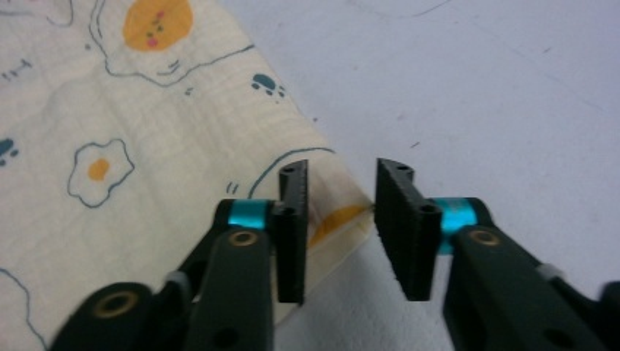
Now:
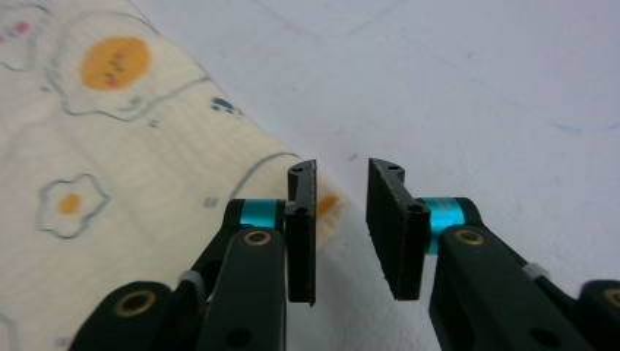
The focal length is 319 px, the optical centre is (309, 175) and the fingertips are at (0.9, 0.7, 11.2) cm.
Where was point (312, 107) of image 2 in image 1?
[362, 92]
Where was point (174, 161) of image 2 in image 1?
[203, 135]
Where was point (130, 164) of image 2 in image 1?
[160, 133]
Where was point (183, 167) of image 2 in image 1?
[211, 143]
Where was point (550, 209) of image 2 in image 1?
out of view
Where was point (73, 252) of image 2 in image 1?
[95, 223]
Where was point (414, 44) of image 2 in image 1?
[484, 33]
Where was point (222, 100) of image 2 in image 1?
[266, 76]
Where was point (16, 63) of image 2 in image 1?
[58, 17]
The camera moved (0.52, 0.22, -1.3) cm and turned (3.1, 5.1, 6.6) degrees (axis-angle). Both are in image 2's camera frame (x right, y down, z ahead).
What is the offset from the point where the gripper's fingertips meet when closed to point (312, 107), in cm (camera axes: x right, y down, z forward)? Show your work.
In image 1: (362, 92)
Lens distortion: small
Corrected for the turn = (362, 92) rotated by (-3.1, -5.1, -6.6) degrees = (324, 107)
Parallax in x = 324 - 312 = 12 px
Pixels from centre = 324 - 309 = 15 px
Depth = (focal length · move right - pixels from centre · move ahead) / parallax = (319 · 0.52 - 15 · (-1.3)) / 12 = (165.88 - (-19.5)) / 12 = 185.38 / 12 = 15.4 cm
Right of the camera = (x - centre x) · depth / focal length = (312 - 309) · 15.4 / 319 = 0.1 cm
Down from the camera = (y - centre y) · depth / focal length = (107 - 175) · 15.4 / 319 = -3.3 cm
From the fingertips = (right, down, depth) - fingertips = (0.1, -3.3, 15.4) - (0.9, 0.7, 11.2) = (-0.8, -4.0, 4.2) cm
Is that point where the fingertips would close? no
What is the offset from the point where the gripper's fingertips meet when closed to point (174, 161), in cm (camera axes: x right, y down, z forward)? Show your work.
In image 1: (203, 135)
Lens distortion: small
Corrected for the turn = (203, 135) rotated by (-3.1, -5.1, -6.6) degrees = (168, 166)
Parallax in x = 168 - 174 = -6 px, too small to triangulate
Estimated depth ≈ 14.7 cm
Right of the camera = (x - centre x) · depth / focal length = (174 - 309) · 14.7 / 319 = -6.2 cm
Down from the camera = (y - centre y) · depth / focal length = (161 - 175) · 14.7 / 319 = -0.6 cm
From the fingertips = (right, down, depth) - fingertips = (-6.2, -0.6, 14.7) - (0.9, 0.7, 11.2) = (-7.1, -1.3, 3.5) cm
Is that point where the fingertips would close? no
